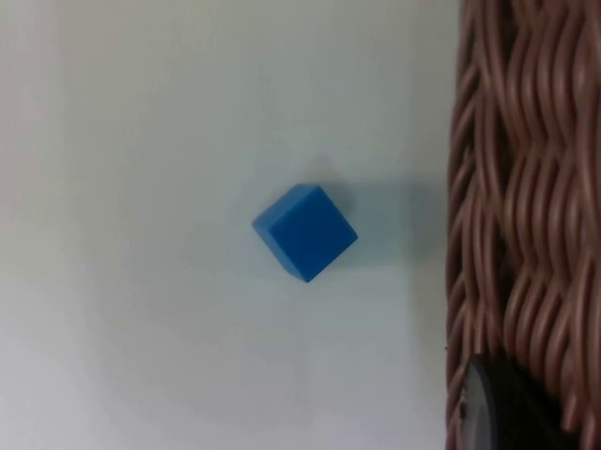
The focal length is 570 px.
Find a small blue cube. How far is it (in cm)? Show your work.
Location: (305, 232)
Opposite edges: (279, 199), (331, 262)
Apparent size = sqrt((331 - 279)^2 + (262 - 199)^2) = 82 px
Actual size: about 3.7 cm
Distance from the camera = focal length * actual size / apparent size = 570 * 3.7 / 82 = 25.7 cm
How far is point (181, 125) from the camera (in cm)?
24.8
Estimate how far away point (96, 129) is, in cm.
23.7
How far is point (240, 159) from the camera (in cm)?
25.7
